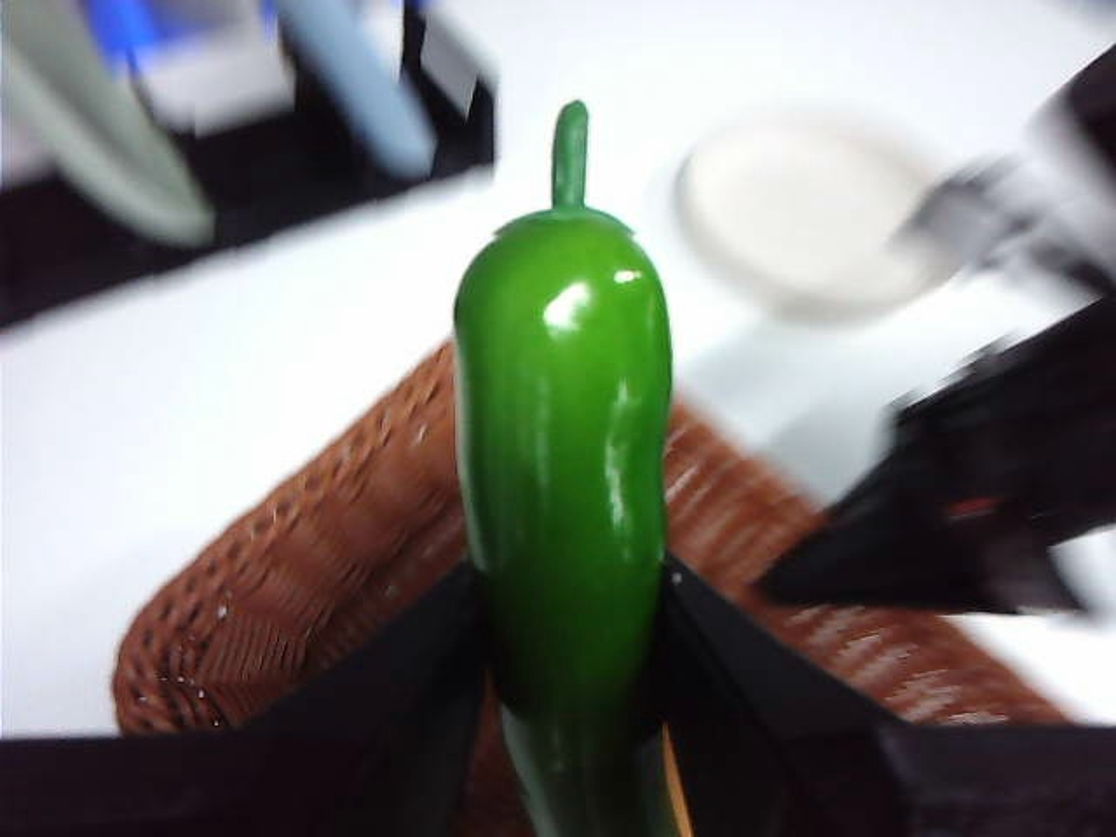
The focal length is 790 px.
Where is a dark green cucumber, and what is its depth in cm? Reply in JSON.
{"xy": [562, 454], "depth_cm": 9.4}
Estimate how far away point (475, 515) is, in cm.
10.4
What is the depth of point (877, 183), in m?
0.623
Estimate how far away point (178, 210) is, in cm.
45.3
